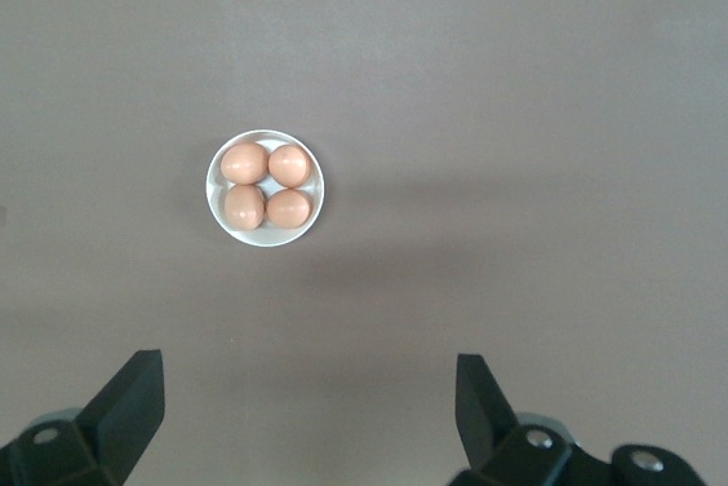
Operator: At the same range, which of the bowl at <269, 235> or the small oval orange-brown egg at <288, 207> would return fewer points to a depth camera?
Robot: The small oval orange-brown egg
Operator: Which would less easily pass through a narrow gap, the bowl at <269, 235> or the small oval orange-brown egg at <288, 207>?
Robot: The bowl
